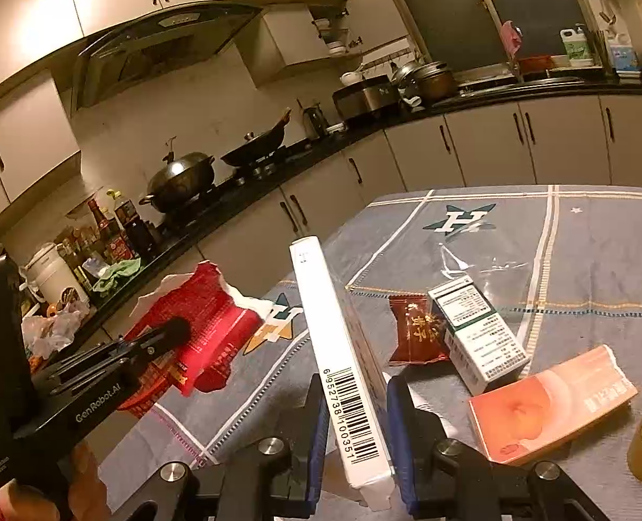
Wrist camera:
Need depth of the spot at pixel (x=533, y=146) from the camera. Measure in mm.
Approximately 1121 millimeters.
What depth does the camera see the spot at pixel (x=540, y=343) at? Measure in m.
Approximately 0.193 meters.
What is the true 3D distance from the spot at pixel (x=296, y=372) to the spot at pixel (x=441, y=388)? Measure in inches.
Approximately 5.3 inches.
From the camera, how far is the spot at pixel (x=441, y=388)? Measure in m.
Approximately 0.205 meters.
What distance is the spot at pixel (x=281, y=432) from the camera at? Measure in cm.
Approximately 8.8 centimeters.
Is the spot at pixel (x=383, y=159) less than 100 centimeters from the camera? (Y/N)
N.
